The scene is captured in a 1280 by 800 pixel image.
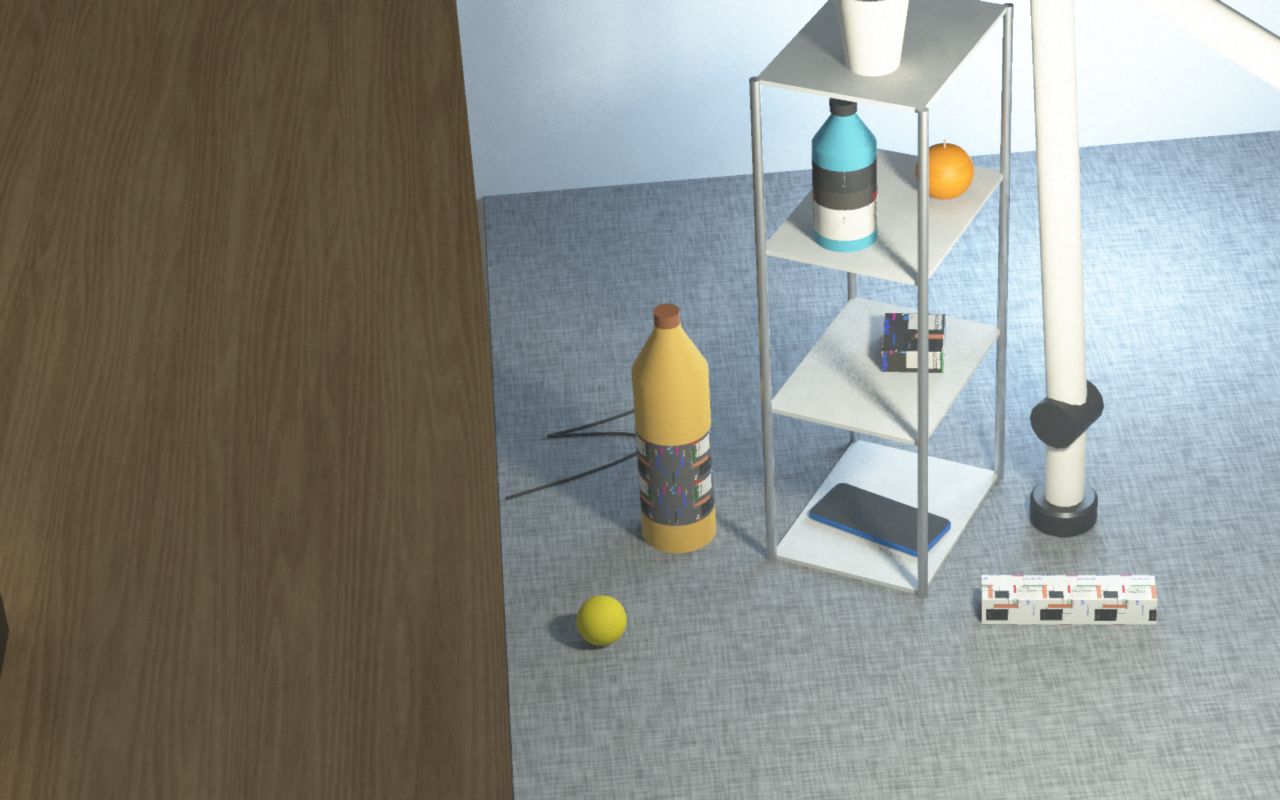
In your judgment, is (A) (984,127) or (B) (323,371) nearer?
(A) (984,127)

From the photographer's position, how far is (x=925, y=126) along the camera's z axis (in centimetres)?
292.4

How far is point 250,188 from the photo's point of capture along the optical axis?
5.757m

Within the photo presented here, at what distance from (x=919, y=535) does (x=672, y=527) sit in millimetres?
304

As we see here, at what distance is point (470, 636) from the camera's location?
453.2 centimetres

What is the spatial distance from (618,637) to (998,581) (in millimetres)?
434

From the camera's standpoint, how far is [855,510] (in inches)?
133.58

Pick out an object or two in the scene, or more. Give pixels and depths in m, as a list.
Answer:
- box [905, 343]: 3.268 m
- ball [601, 620]: 3.195 m

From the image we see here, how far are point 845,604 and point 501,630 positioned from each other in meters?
1.357

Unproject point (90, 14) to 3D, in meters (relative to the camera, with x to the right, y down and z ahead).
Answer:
(-1.241, -0.871, 6.453)

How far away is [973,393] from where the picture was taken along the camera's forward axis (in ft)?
11.831

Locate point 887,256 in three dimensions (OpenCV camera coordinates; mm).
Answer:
(267, -155, 3084)

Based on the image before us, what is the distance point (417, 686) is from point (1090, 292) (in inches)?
50.68

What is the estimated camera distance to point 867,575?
330.2cm

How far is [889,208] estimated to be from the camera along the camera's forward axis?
316.7cm

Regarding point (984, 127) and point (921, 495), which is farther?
point (984, 127)

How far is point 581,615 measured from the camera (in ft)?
10.523
